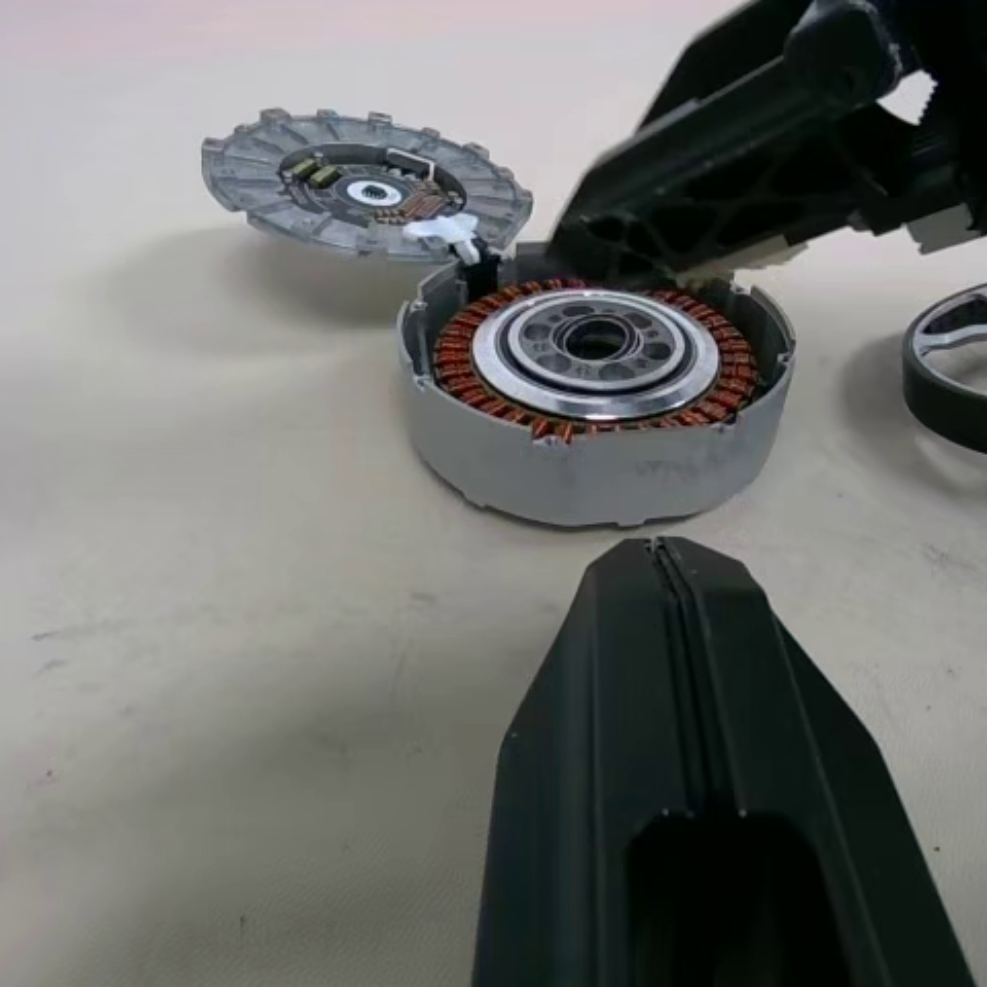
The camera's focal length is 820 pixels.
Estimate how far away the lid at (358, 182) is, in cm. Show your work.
Real span ≈ 9.1 cm
Endpoints: (202, 163), (531, 204)
Span in pixels = √((531 - 202)² + (204 - 163)²) = 332 px
Depth = focal length · real span / span in pixels = 820 · 9.1 / 332 = 22.5 cm
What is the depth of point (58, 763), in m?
0.13
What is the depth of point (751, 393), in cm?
18.7
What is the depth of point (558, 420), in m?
0.17
